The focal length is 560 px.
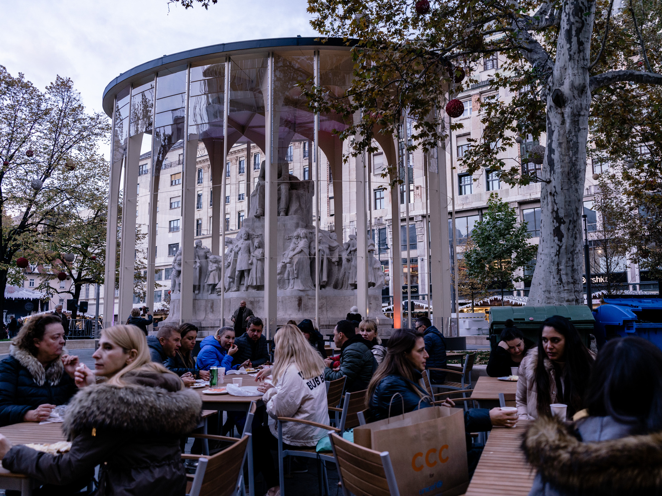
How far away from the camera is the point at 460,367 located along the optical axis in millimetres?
8521

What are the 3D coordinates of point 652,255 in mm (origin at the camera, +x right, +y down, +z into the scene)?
(13629, 322, 23349)

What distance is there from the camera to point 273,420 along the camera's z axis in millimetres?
4958

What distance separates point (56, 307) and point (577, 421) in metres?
25.9

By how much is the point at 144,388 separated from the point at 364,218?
1285cm

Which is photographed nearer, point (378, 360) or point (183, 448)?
point (183, 448)

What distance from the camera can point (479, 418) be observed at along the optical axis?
3.31 meters

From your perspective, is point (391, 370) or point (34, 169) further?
point (34, 169)

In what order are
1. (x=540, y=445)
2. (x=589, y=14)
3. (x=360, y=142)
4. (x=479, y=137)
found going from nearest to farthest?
1. (x=540, y=445)
2. (x=589, y=14)
3. (x=360, y=142)
4. (x=479, y=137)

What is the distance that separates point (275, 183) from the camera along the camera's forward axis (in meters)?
15.5

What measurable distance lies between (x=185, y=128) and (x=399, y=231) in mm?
7615

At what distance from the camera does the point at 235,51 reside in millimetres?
15844

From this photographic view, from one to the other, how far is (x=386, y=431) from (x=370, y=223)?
561 inches

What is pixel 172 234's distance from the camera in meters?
27.8

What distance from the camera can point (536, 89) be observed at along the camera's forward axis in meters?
14.1

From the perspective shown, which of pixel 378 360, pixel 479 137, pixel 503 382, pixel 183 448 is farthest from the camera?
pixel 479 137

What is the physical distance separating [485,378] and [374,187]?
33814mm

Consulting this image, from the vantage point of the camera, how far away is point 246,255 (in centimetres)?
1697

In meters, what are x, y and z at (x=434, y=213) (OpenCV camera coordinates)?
(3.21, -1.08, 17.23)

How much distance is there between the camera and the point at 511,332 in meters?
6.27

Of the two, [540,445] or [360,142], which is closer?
[540,445]

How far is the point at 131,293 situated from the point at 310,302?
587 cm

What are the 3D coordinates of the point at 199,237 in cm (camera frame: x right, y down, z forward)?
(-581, -47, 2479)
